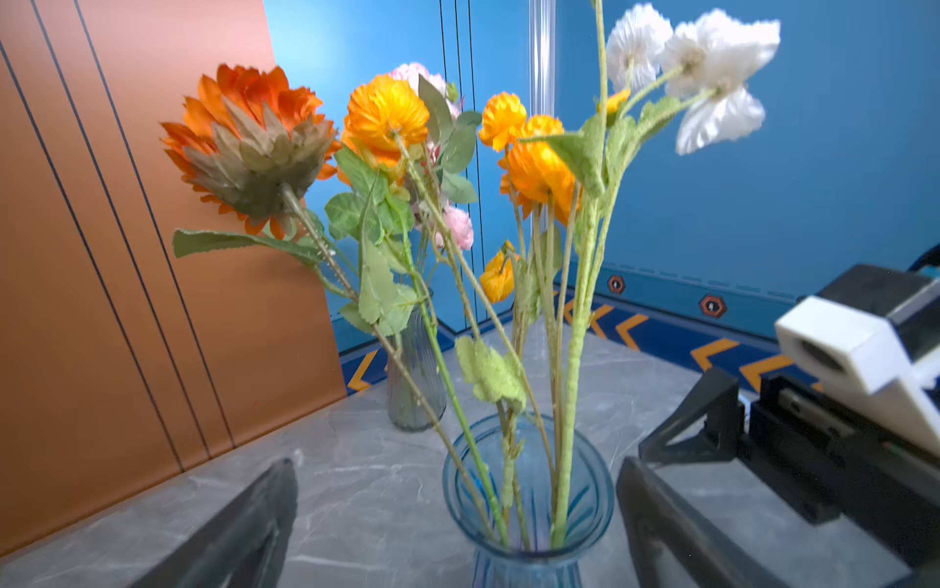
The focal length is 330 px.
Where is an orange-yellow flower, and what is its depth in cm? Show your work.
Position in the image: (504, 113)
Edge pixels: (483, 112), (520, 130)
Span in pixels = √((520 − 483)² + (130 − 112)²) = 41 px
True span ≈ 3.0 cm
Depth = focal length × true span ÷ span in pixels = 330 × 3.0 ÷ 41 = 24.1 cm
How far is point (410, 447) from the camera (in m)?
0.530
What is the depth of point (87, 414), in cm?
45.7
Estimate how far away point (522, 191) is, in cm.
22.7
